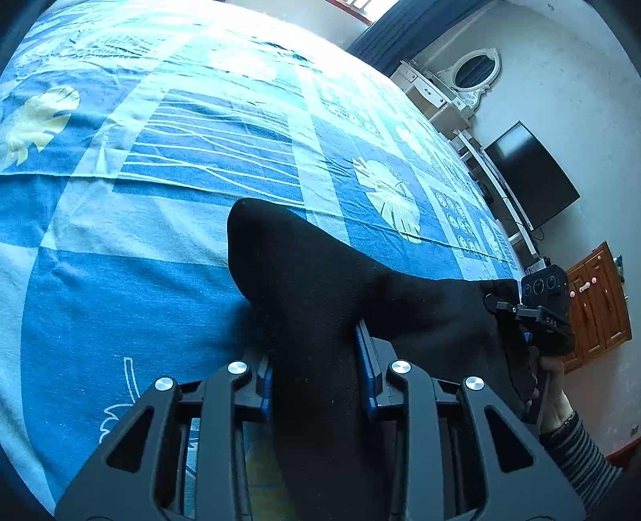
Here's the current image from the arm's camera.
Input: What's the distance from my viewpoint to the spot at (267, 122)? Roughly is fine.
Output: about 231 millimeters
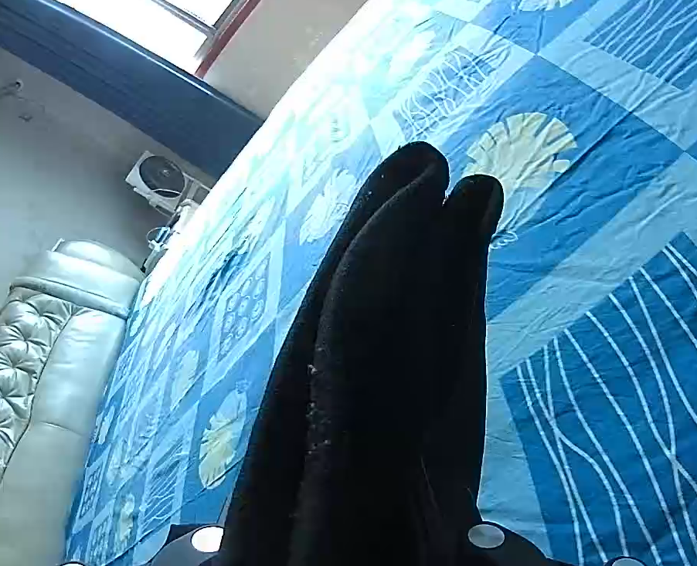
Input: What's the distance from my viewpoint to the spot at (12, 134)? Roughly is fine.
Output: about 2539 millimeters
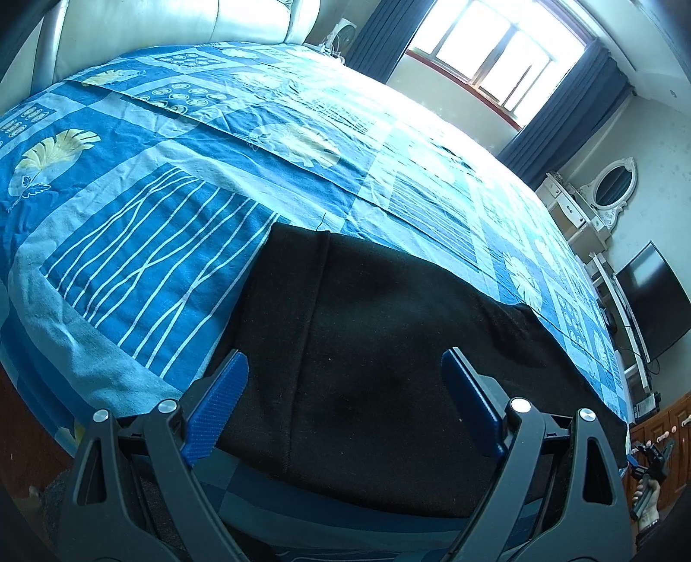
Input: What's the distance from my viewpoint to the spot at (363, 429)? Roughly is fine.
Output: about 122 millimeters
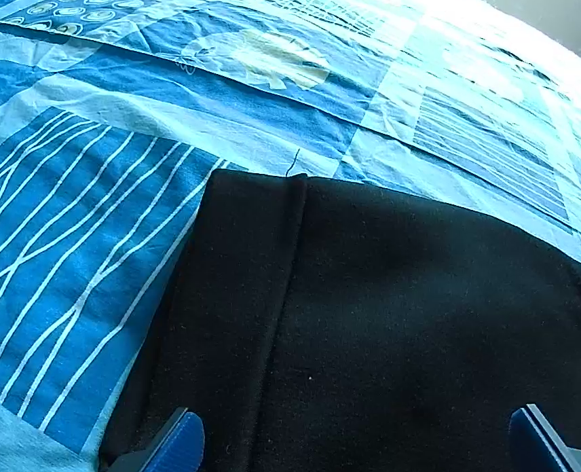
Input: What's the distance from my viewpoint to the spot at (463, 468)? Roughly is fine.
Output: about 110 millimeters
